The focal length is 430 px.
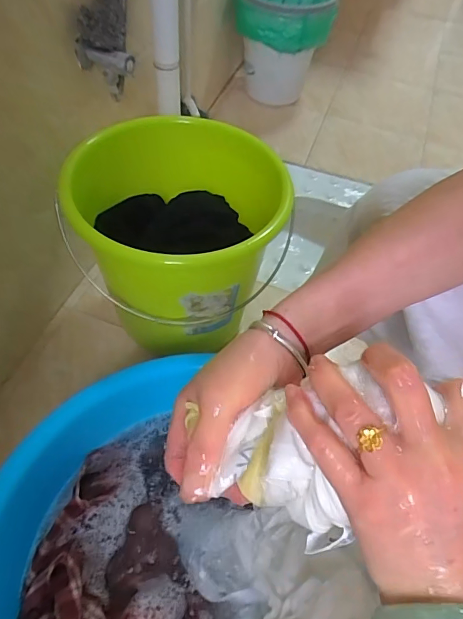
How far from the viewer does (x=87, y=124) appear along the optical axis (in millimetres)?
693

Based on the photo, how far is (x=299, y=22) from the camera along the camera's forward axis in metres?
1.037

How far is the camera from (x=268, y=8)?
1.013m

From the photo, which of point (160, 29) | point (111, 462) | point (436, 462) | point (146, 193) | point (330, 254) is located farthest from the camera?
point (160, 29)

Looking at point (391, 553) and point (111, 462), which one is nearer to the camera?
point (391, 553)

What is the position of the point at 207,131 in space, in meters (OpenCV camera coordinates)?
(-0.038, -0.282, 0.678)

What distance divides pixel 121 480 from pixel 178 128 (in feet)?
1.722

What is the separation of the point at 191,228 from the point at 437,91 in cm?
122.1

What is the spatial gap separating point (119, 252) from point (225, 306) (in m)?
0.190

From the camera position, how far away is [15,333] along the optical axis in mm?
688

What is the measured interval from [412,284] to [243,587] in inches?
16.44

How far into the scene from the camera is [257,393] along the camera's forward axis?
0.278 meters

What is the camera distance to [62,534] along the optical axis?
20.51 inches

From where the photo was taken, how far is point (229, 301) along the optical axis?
63.1cm

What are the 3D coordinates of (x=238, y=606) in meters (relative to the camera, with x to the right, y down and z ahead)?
(0.009, 0.346, 0.490)

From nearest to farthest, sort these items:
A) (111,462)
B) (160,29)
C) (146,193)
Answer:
(111,462), (146,193), (160,29)

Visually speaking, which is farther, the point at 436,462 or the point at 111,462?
the point at 111,462

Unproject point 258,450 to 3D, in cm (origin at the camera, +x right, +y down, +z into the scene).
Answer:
(1.6, 8.7, 26.0)

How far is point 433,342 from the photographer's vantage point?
35.5 centimetres

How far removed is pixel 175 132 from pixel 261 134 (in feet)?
1.780

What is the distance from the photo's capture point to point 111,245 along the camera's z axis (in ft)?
1.672

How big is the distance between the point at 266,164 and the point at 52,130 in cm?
32.7
